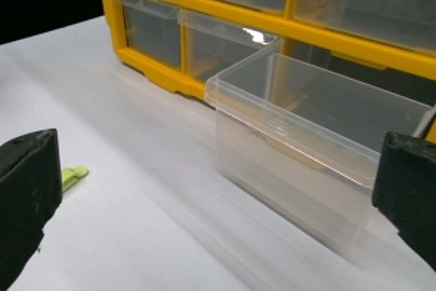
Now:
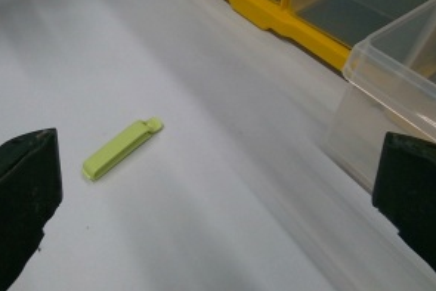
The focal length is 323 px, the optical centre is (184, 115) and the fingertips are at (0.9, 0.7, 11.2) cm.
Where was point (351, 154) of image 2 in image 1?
[241, 172]
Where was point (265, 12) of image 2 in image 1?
[171, 78]
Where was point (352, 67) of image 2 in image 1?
[212, 96]
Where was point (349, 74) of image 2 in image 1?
[213, 102]
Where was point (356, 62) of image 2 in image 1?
[214, 93]
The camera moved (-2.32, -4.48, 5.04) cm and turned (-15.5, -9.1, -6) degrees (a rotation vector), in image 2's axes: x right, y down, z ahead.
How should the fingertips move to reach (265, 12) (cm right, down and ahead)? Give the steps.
Same point in image 1: (171, 78)
Lens distortion: small
Corrected for the turn = (171, 78) rotated by (15.5, 9.1, 6) degrees = (233, -15)
Disparity in x = 233 − 265 = -32 px
Pixels from centre = 233 − 184 = 49 px
Depth = (focal length × move right − pixels from centre × move ahead) ÷ disparity = (323 × (-2.32) − 49 × 5.04) ÷ (-32) = (-749.36 − 246.96) ÷ (-32) = -996.32 ÷ (-32) = 31.1 cm
Right of the camera = (x − centre x) × depth ÷ focal length = (265 − 184) × 31.1 ÷ 323 = 7.8 cm
Down from the camera = (y − centre y) × depth ÷ focal length = (12 − 115) × 31.1 ÷ 323 = -9.9 cm
From the fingertips = (right, down, depth) − fingertips = (7.8, -9.9, 31.1) − (0.9, 0.7, 11.2) = (6.9, -10.6, 19.9) cm
Would closing now pinch that exact spot? no
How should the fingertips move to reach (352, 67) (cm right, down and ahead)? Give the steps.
Same point in image 1: (212, 96)
Lens distortion: small
Corrected for the turn = (212, 96) rotated by (15.5, 9.1, 6) degrees = (275, 9)
Disparity in x = 275 − 352 = -77 px
Pixels from centre = 275 − 184 = 91 px
Depth = (focal length × move right − pixels from centre × move ahead) ÷ disparity = (323 × (-2.32) − 91 × 5.04) ÷ (-77) = (-749.36 − 458.64) ÷ (-77) = -1208 ÷ (-77) = 15.7 cm
Right of the camera = (x − centre x) × depth ÷ focal length = (352 − 184) × 15.7 ÷ 323 = 8.2 cm
Down from the camera = (y − centre y) × depth ÷ focal length = (67 − 115) × 15.7 ÷ 323 = -2.3 cm
From the fingertips = (right, down, depth) − fingertips = (8.2, -2.3, 15.7) − (0.9, 0.7, 11.2) = (7.3, -3.0, 4.5) cm
Would closing now pinch that exact spot? no
